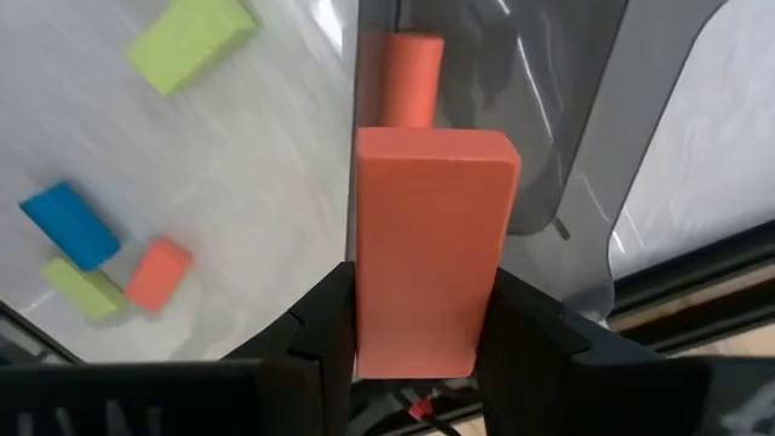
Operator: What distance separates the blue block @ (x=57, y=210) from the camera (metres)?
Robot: It's 0.271 meters away.
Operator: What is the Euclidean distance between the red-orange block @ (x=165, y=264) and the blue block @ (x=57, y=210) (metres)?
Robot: The distance is about 0.078 meters.
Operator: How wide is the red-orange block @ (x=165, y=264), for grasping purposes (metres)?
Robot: Somewhere near 0.032 meters.
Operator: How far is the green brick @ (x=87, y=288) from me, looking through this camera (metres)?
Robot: I'd estimate 0.317 meters.
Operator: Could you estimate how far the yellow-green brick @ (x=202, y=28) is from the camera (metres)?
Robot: Somewhere near 0.203 meters.
